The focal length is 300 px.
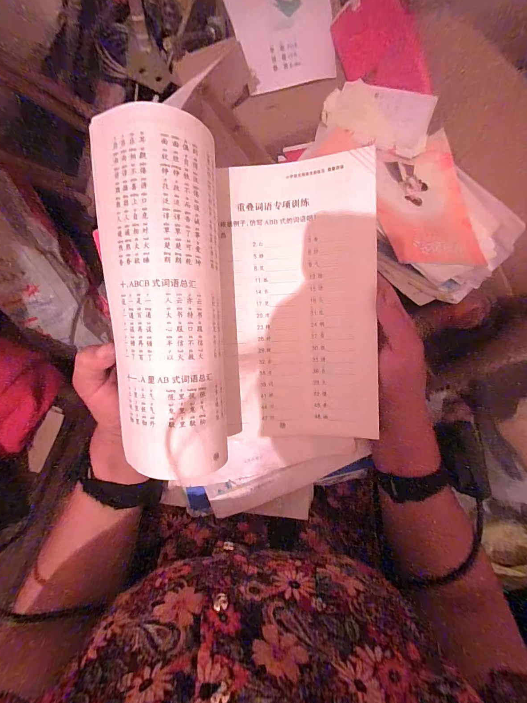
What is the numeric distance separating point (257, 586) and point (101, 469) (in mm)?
171

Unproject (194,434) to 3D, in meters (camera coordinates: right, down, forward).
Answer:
(-0.049, 0.059, 0.217)

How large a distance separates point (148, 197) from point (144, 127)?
4.5 cm

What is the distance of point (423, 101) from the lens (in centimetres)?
49.5

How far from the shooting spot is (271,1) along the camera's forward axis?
0.50 m

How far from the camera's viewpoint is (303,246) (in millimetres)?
278

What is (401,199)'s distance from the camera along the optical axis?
50.0cm

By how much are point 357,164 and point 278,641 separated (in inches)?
13.89

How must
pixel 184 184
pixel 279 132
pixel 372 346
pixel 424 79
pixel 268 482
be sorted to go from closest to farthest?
1. pixel 184 184
2. pixel 372 346
3. pixel 268 482
4. pixel 424 79
5. pixel 279 132

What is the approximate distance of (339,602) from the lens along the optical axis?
21.7 cm

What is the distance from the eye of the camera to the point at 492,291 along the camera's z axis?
51.7 cm

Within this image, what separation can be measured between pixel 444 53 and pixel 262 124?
30.1 cm

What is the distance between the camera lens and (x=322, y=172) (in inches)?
10.42

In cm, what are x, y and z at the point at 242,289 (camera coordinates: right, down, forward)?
(-2.1, -5.9, 28.5)

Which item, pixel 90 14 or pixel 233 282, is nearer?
pixel 233 282

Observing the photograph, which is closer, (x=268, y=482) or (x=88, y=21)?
(x=268, y=482)

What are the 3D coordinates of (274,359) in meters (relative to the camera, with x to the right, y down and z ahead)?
(0.010, 0.007, 0.293)

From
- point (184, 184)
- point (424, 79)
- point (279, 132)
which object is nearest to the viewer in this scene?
point (184, 184)

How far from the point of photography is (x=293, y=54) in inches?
20.40

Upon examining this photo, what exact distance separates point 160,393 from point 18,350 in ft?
1.53

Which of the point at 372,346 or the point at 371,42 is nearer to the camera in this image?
the point at 372,346

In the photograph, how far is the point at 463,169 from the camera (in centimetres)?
51.2

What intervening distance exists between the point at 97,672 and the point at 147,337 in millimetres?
203
